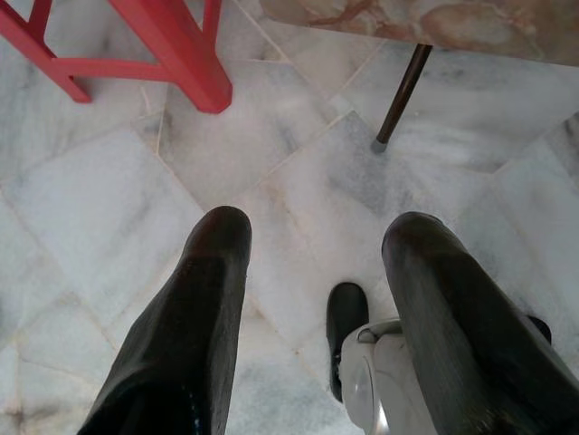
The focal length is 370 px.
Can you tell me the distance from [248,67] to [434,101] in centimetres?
36.2

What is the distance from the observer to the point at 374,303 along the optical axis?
64.3cm

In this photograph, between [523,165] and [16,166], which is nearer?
[523,165]

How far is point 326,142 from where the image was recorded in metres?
0.686

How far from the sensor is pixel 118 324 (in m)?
0.680

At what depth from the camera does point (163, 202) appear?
700 millimetres

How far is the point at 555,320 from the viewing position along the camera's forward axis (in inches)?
24.54

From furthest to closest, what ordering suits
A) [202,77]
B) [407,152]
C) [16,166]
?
[16,166] > [407,152] > [202,77]

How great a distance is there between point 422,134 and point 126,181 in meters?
0.572

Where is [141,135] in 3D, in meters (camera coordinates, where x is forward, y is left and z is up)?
(0.721, 0.301, 0.163)

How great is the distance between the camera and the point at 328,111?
0.692 metres

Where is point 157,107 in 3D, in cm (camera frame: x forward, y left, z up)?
(72.4, 27.0, 22.0)

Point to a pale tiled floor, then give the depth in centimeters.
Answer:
[136,227], 69.9 centimeters

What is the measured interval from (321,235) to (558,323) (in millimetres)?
431

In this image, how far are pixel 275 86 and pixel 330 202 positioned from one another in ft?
0.824

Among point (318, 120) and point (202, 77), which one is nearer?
point (202, 77)

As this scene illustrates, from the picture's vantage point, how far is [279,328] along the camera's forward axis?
65.2 cm

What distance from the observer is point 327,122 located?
690 mm
